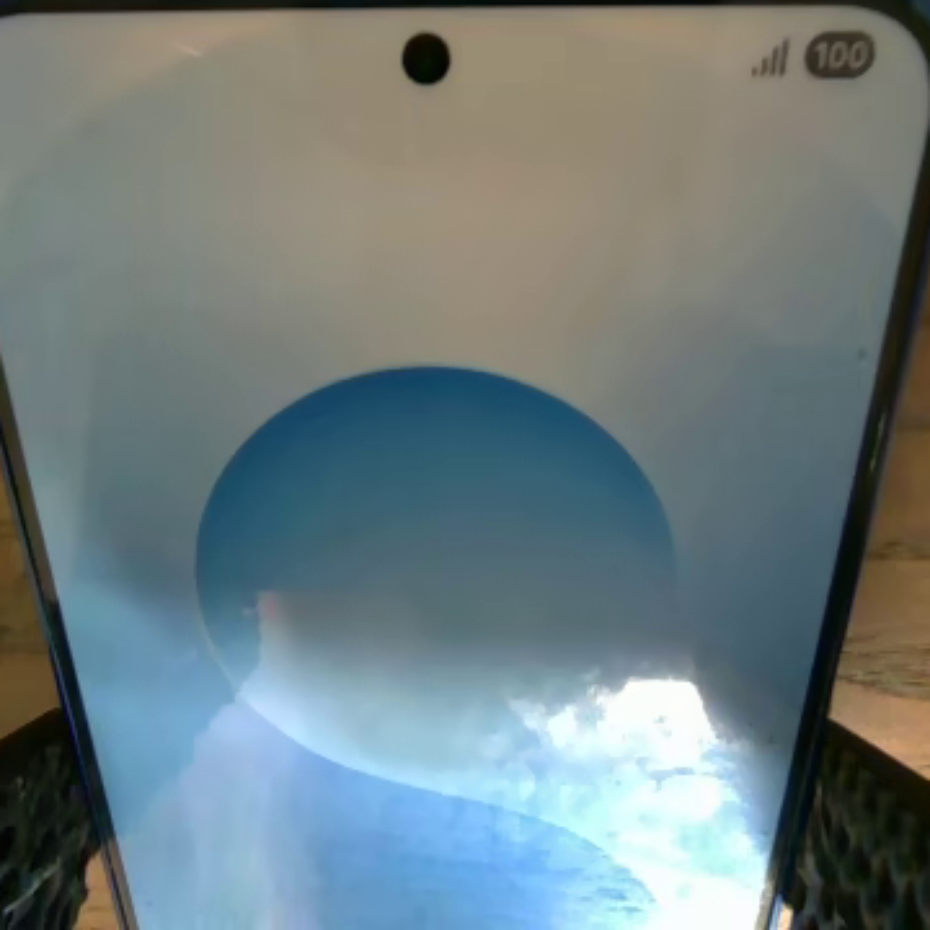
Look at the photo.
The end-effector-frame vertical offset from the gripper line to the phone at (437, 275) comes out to 5.7 centimetres up.
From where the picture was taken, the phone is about 6.5 centimetres away.
